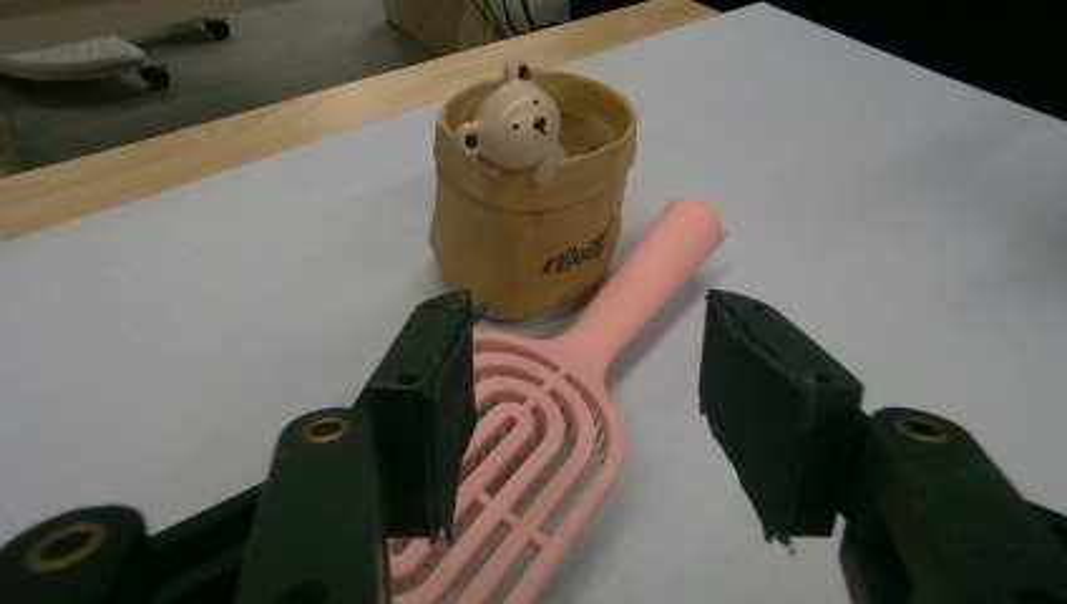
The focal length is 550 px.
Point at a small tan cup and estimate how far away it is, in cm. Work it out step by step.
Position in the image: (524, 235)
Endpoints: (435, 190), (619, 199)
Size in the image = sqrt((619 - 435)**2 + (199 - 190)**2) = 184 px
Actual size ~ 7.2 cm
Depth = focal length * actual size / size in the image = 550 * 7.2 / 184 = 21.5 cm
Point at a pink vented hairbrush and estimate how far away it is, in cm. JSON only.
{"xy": [542, 461], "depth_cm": 16.2}
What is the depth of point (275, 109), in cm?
38.4
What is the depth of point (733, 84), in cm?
40.7
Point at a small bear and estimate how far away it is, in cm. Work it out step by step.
Position in the image: (509, 137)
Endpoints: (488, 173), (548, 95)
Size in the image = sqrt((548 - 488)**2 + (173 - 95)**2) = 98 px
Actual size ~ 3.1 cm
Depth = focal length * actual size / size in the image = 550 * 3.1 / 98 = 17.4 cm
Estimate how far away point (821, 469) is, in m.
0.07
